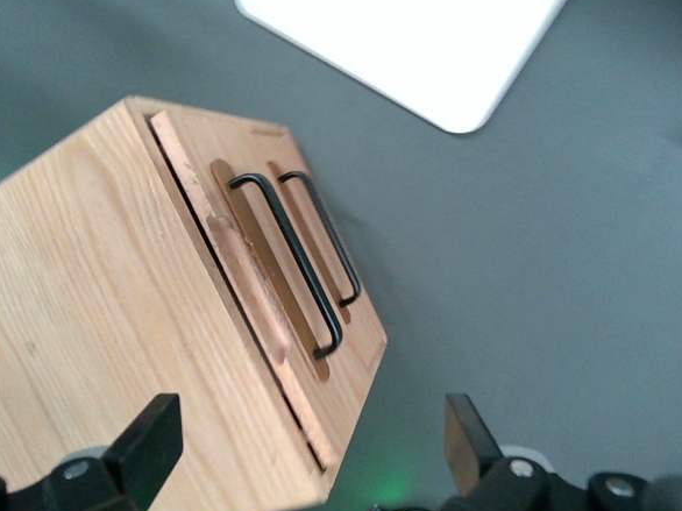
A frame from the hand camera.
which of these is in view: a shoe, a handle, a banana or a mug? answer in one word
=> handle
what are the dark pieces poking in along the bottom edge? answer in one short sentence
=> they look like the fingers of a gripper.
From this vantage point, how far off is the point at [508, 458] (cm)?
=> That's 10.1 cm.
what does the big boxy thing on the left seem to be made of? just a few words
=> light-coloured wood
